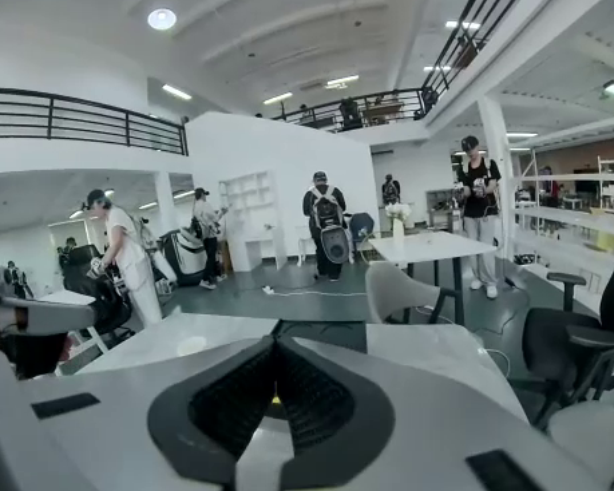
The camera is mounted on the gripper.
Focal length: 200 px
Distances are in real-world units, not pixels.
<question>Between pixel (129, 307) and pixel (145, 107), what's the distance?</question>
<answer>4.46 m</answer>
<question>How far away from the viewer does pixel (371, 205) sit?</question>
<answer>3.69 m</answer>
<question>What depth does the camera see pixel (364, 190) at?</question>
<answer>3.64 m</answer>
